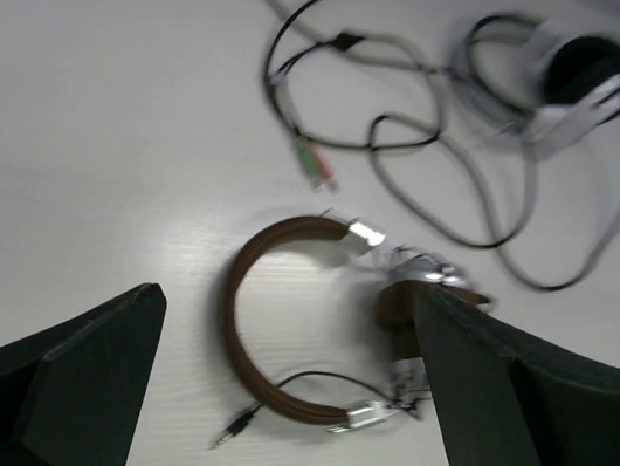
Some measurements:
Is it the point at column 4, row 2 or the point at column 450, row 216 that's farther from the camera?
The point at column 450, row 216

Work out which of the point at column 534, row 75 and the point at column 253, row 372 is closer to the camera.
The point at column 253, row 372

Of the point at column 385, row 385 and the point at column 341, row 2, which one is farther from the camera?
The point at column 341, row 2

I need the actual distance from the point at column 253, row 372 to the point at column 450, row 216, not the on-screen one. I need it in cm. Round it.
25 centimeters

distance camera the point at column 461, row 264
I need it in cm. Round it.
44 centimeters

